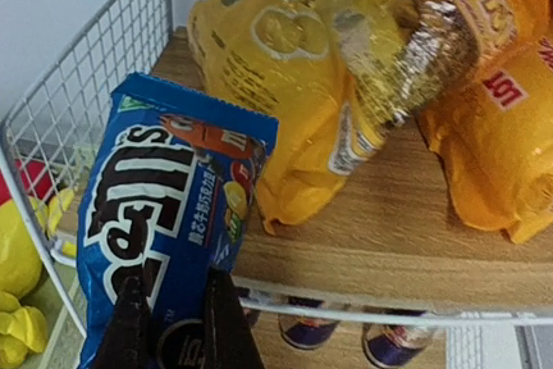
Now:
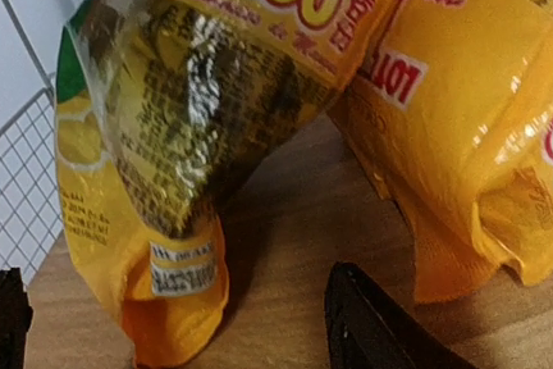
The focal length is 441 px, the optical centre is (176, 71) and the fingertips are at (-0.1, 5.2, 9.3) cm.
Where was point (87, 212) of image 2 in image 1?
[262, 88]
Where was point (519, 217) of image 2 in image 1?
[530, 199]
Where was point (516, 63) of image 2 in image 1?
out of view
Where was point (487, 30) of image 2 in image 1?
out of view
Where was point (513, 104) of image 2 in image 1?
out of view
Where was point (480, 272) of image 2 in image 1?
[501, 221]
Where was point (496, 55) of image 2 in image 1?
out of view
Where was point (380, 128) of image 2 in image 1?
[477, 112]
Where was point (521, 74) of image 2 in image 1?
out of view
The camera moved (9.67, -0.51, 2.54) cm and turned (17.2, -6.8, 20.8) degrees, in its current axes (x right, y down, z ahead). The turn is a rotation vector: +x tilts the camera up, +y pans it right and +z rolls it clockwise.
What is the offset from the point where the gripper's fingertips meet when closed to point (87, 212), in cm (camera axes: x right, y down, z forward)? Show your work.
Same point in image 1: (262, 88)
Lens distortion: small
Without the rotation = (262, 88) rotated by (-17.2, 6.8, -20.8) degrees = (348, 181)
Shift in x = 348 - 87 = 261 px
Pixels from centre = 348 - 176 = 172 px
Depth = (focal length * move right - pixels from centre * move ahead) / shift = (441 * 9.67 - 172 * 2.54) / 261 = (4264.47 - 436.88) / 261 = 3827.59 / 261 = 14.7 cm
Right of the camera ≈ -3.1 cm
Down from the camera ≈ 4.9 cm
From the fingertips = (right, down, depth) - fingertips = (-3.1, 4.9, 14.7) - (-0.1, 5.2, 9.3) = (-3.0, -0.3, 5.4) cm
Between the fingers? no
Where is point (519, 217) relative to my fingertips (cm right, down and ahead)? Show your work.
Same point in image 1: (530, 199)
Lens distortion: too large to triangulate
Depth by eye ≈ 8.0 cm
Right of the camera ≈ 8.2 cm
Down from the camera ≈ 3.5 cm
From the fingertips = (right, down, depth) - fingertips = (8.2, 3.5, 8.0) - (-0.1, 5.2, 9.3) = (8.3, -1.7, -1.3) cm
Between the fingers? no
